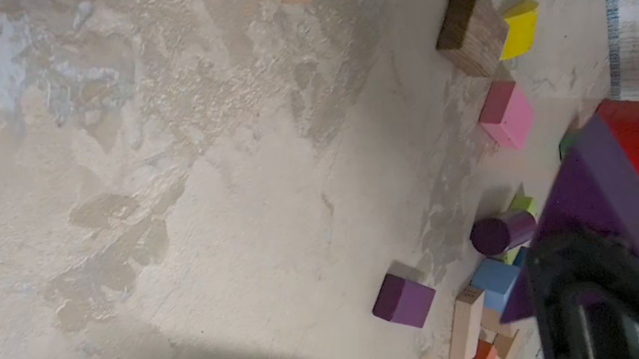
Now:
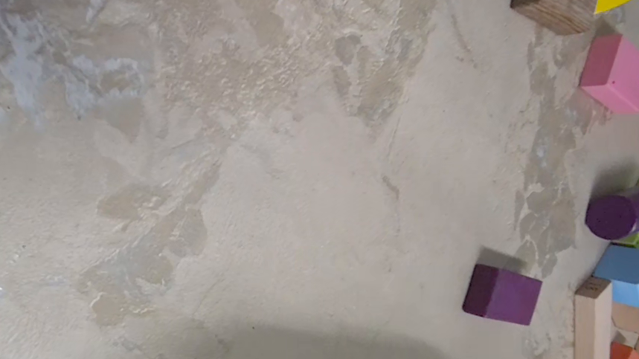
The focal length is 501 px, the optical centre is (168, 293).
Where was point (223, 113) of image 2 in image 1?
[193, 128]
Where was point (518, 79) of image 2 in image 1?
[435, 112]
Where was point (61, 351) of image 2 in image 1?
[24, 358]
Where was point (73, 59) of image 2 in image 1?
[57, 64]
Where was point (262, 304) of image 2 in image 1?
[211, 309]
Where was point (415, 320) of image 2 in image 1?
[335, 323]
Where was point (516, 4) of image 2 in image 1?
[441, 47]
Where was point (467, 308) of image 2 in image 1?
[376, 312]
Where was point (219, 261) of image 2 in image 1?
[178, 269]
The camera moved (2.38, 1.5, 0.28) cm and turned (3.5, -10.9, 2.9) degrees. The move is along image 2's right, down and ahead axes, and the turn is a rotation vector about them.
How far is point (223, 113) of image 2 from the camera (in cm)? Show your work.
Same point in image 1: (193, 128)
Lens distortion: small, but non-square pixels can throw off triangulation
Estimated depth ≈ 19.5 cm
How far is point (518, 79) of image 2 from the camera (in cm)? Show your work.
Same point in image 1: (435, 112)
Lens distortion: small, but non-square pixels can throw off triangulation
Estimated depth ≈ 28.7 cm
